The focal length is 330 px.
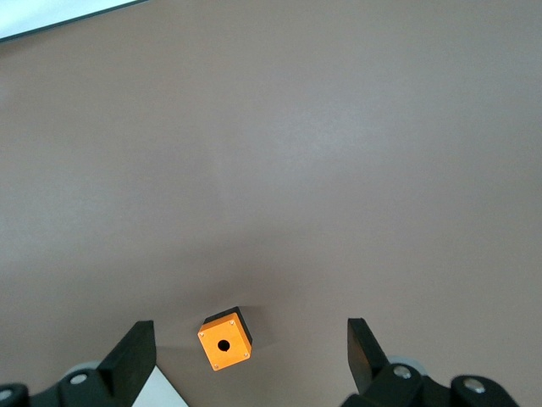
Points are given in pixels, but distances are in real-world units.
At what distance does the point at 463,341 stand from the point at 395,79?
521 millimetres

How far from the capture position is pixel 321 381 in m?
0.651

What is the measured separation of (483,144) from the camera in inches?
23.70

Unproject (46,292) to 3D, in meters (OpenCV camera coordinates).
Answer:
(-0.450, 0.175, 0.644)

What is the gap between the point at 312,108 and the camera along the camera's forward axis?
604 millimetres

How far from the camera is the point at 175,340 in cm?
64.8

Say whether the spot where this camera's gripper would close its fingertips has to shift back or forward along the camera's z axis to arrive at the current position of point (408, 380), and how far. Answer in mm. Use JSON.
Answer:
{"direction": "back", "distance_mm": 63}

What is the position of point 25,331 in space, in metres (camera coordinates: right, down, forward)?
(-0.496, 0.255, 0.652)

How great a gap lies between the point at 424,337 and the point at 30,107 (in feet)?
2.875

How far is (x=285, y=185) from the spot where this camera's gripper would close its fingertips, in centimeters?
46.5

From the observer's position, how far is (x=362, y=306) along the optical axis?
2.082ft

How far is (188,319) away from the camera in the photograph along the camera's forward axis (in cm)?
64.4

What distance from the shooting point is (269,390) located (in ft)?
2.147

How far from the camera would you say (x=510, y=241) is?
617mm

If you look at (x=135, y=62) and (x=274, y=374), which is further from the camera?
(x=274, y=374)

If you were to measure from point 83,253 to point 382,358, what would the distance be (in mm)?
665

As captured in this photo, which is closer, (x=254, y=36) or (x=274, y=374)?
(x=254, y=36)

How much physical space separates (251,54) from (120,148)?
30.2cm

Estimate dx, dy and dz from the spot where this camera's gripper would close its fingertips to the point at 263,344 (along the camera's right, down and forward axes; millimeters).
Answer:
(-7, 216, 482)

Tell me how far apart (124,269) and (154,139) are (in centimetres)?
25.8

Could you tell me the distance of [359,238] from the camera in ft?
2.044

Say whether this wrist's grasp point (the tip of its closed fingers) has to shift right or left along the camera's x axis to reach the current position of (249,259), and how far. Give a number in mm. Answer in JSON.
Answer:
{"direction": "left", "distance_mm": 35}

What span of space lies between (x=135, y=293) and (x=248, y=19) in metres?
0.560

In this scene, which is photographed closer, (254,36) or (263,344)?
(254,36)

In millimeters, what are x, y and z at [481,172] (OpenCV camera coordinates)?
(389, -60, 607)
